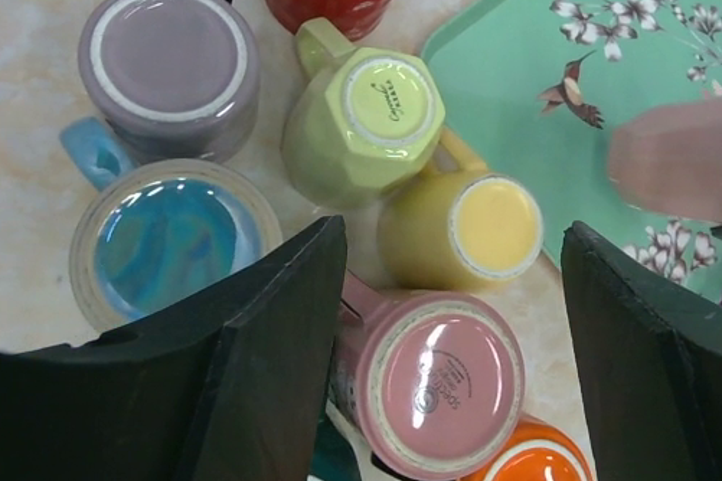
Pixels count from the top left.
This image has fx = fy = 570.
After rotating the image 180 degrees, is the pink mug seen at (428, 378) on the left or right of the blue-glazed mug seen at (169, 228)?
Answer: left
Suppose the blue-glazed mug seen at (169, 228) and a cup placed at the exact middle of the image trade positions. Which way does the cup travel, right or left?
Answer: left
